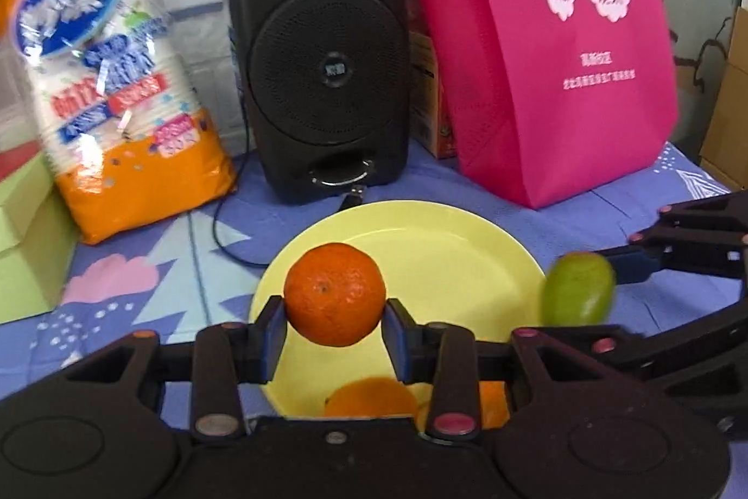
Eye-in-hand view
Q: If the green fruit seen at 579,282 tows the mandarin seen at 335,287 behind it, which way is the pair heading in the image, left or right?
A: right
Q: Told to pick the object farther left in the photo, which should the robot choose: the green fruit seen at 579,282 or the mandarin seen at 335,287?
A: the mandarin
